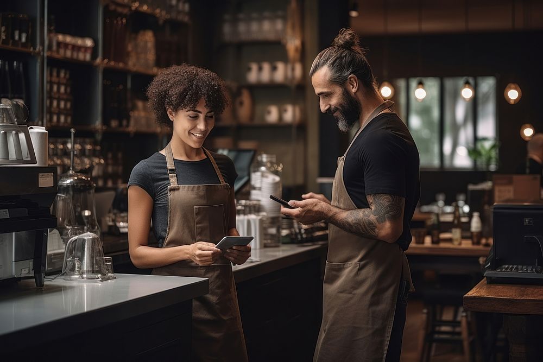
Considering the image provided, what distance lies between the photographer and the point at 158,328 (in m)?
2.19

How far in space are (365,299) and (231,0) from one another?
5610 mm

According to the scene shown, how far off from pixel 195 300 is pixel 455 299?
8.68 ft

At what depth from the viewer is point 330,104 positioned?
243 centimetres

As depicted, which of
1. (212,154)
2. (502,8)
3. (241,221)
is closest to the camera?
(212,154)

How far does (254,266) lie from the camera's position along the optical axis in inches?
120

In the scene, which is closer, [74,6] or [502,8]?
[74,6]

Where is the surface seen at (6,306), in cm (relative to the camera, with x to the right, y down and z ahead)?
(-77, 37, 194)

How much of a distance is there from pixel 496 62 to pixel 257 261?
28.6ft

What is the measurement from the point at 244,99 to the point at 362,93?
498 centimetres

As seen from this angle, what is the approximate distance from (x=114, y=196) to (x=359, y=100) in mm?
2246

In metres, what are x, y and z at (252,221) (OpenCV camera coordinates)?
(-0.10, 0.22, 3.60)

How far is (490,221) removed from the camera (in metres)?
5.32

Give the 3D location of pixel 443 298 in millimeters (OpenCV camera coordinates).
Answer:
(1199, 820, 4605)

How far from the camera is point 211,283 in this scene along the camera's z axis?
247cm

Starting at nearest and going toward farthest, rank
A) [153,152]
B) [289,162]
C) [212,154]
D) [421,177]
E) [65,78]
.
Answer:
[212,154] < [65,78] < [153,152] < [289,162] < [421,177]

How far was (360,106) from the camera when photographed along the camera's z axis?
7.96ft

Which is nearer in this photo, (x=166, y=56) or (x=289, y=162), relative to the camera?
(x=166, y=56)

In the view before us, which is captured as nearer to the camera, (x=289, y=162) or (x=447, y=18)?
(x=289, y=162)

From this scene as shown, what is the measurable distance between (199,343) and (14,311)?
78 centimetres

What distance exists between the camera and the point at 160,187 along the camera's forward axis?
8.08 feet

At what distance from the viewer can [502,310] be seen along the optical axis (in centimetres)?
256

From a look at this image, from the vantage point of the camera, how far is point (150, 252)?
2396 millimetres
